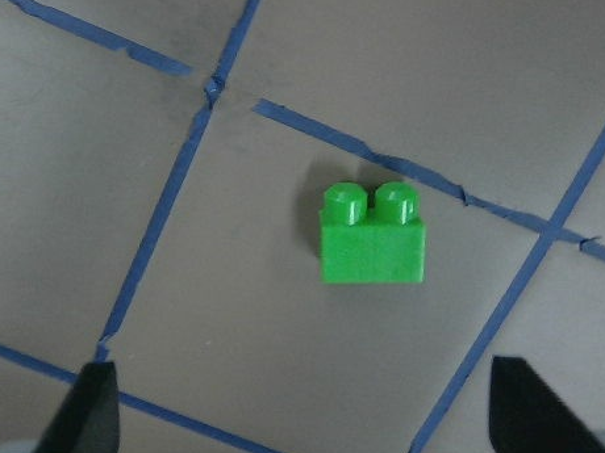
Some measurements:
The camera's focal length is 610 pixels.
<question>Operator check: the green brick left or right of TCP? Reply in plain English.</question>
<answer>Aligning the TCP with the green brick requires a shift to the right.</answer>
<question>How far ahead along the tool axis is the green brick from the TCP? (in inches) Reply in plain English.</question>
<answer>Measured along the approach axis, the fingertips are short of the green brick by 8.4 inches.</answer>
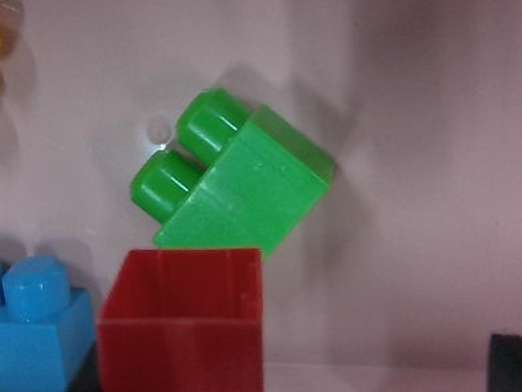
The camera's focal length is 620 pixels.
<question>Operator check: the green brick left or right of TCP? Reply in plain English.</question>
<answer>Aligning the TCP with the green brick requires a shift to the left.</answer>
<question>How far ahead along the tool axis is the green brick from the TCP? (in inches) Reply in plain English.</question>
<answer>Measured along the approach axis, the fingertips are short of the green brick by 2.6 inches.</answer>
